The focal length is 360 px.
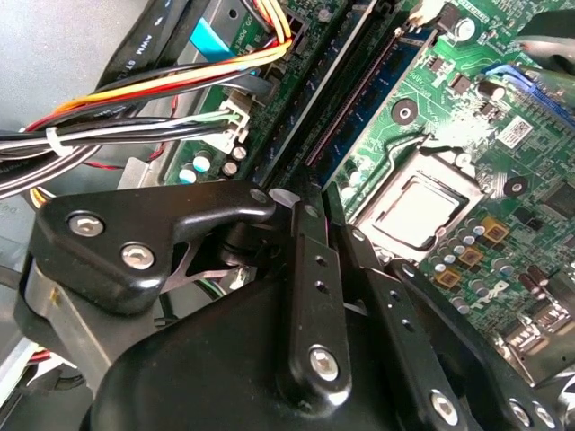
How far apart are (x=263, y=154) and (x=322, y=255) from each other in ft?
0.24

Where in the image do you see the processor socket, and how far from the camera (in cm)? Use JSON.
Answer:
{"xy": [413, 202], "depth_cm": 18.0}

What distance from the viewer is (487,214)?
0.19 metres

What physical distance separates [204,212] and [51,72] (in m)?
0.13

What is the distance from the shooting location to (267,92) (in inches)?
4.99

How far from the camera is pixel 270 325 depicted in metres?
0.08

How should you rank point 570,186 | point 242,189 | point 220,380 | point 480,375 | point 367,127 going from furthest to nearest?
point 570,186 > point 367,127 > point 242,189 > point 480,375 > point 220,380

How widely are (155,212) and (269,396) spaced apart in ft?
0.17

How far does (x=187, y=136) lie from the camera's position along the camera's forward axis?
12.4 centimetres

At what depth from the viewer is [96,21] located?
0.516ft

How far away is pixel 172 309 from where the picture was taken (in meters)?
0.24

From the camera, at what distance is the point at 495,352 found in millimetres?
96

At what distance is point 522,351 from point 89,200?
27.3 centimetres

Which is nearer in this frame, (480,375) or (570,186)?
(480,375)

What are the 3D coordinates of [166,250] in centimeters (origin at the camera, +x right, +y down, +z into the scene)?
(-2.6, 0.8, 7.8)

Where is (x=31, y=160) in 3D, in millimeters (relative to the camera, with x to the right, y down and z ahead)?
(-83, -17, 115)

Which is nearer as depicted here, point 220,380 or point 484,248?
point 220,380

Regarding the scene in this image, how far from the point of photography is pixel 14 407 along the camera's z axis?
188 millimetres
